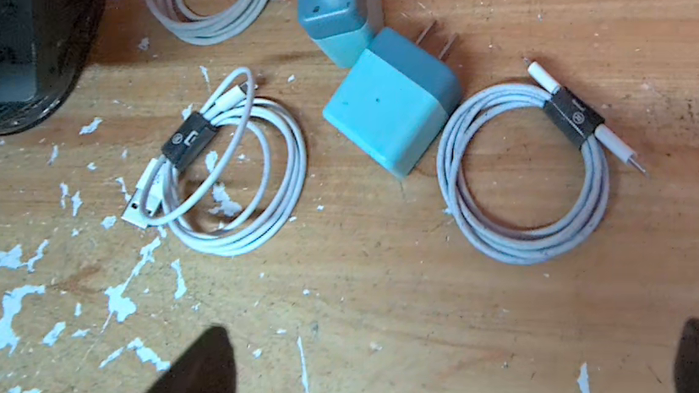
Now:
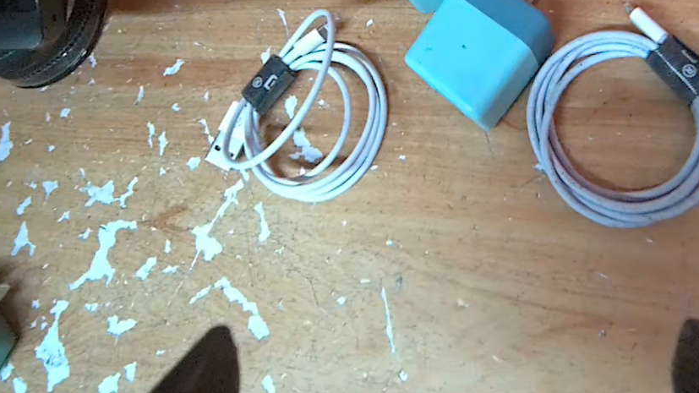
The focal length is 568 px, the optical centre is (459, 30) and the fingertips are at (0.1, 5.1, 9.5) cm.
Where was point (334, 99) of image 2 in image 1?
[255, 153]
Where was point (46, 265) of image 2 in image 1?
out of view
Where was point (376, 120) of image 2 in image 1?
[295, 172]
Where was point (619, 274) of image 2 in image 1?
[519, 308]
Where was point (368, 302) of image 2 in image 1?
[285, 352]
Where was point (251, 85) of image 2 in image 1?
[171, 142]
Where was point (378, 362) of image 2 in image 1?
out of view
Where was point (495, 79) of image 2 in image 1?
[407, 129]
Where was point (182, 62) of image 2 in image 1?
[100, 120]
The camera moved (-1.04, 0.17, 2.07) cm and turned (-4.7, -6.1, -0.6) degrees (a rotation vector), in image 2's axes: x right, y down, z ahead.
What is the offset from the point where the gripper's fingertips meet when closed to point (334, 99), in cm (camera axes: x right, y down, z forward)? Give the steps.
In image 1: (255, 153)
Lens distortion: small
With the camera's turn undone = (255, 153) rotated by (4.7, 6.1, 0.6) degrees = (322, 100)
Disparity in x = 322 - 334 = -12 px
Pixels from centre = 322 - 459 = -137 px
Depth = (focal length × move right - pixels from centre × move ahead) / disparity = (568 × (-1.04) - (-137) × 2.07) / (-12) = (-590.72 - (-283.59)) / (-12) = -307.13 / (-12) = 25.6 cm
Right of the camera ≈ -5.6 cm
Down from the camera ≈ 2.9 cm
From the fingertips = (right, down, depth) - fingertips = (-5.6, 2.9, 25.6) - (0.1, 5.1, 9.5) = (-5.7, -2.2, 16.1) cm
Is that point where the fingertips would close? no
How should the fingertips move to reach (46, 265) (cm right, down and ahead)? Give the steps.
In image 1: out of view, so can't triangulate
Estimated depth ≈ 26.0 cm
Right of the camera ≈ -18.9 cm
Down from the camera ≈ 10.1 cm
From the fingertips = (right, down, depth) - fingertips = (-18.9, 10.1, 26.0) - (0.1, 5.1, 9.5) = (-19.0, 5.0, 16.5) cm
Is that point where the fingertips would close? no
